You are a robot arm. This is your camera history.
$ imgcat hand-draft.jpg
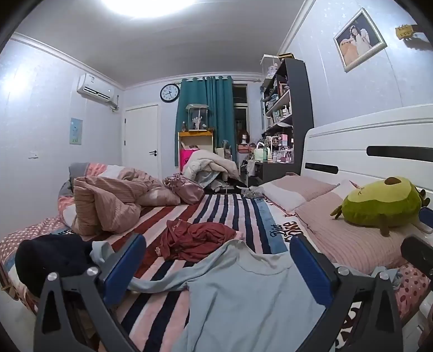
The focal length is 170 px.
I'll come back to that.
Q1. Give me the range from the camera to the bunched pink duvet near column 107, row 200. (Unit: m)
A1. ~0.64 m

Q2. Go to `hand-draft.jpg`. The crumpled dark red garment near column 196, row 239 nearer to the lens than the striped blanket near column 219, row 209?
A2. yep

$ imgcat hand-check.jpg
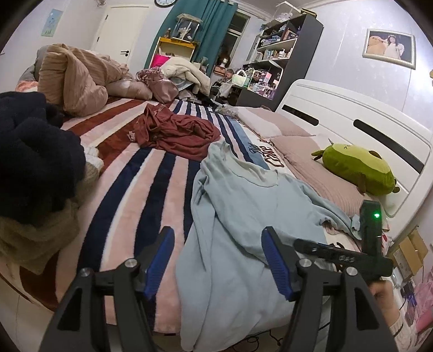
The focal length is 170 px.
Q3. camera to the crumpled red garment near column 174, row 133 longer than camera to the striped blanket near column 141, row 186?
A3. yep

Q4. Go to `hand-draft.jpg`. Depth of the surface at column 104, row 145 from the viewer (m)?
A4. ~2.73 m

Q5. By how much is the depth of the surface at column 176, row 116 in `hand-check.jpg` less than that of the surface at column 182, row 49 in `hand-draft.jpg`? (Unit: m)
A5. 1.63 m

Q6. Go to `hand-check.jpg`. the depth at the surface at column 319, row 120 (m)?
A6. ~1.03 m

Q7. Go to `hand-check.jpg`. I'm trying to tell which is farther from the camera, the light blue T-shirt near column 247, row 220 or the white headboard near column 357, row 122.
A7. the white headboard

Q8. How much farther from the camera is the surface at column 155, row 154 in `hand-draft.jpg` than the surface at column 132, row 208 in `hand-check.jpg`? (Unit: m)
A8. 3.07 m

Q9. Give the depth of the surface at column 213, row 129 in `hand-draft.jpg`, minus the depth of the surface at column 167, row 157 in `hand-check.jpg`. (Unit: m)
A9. 2.61 m

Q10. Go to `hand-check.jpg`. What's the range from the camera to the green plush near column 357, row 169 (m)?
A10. ~0.49 m

